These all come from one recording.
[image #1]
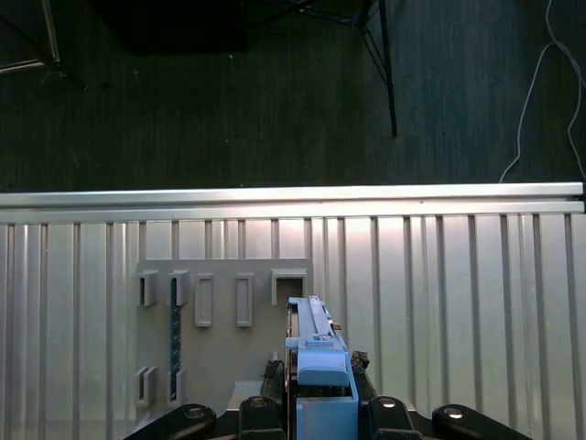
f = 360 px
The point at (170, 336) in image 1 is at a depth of 39.5 cm.
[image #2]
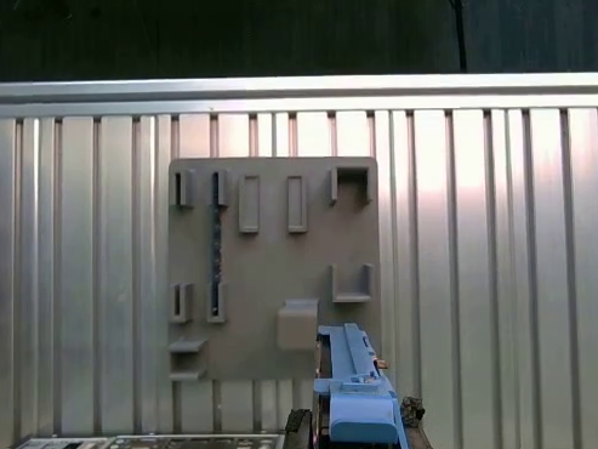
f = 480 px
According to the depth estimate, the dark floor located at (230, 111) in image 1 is 127.8 cm from the camera.
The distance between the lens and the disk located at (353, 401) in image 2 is 13.1 cm.
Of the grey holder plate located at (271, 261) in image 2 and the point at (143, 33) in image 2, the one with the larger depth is the point at (143, 33) in image 2.
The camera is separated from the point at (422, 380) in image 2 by 46.8 cm.
